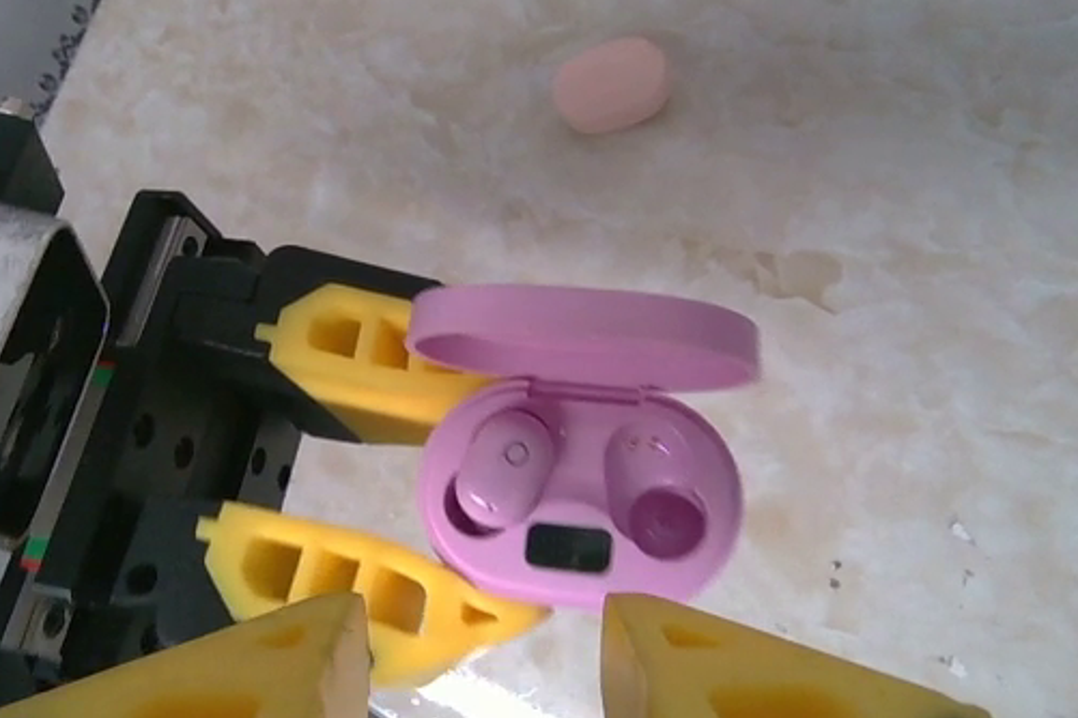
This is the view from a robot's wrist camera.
Q: Dragging both straight at the camera, does the empty well reach it before the loose earbud near (612, 87)?
A: yes
Q: Compared with the empty well, does the loose earbud near (612, 87) need the focus ring turned more toward infinity?
A: yes
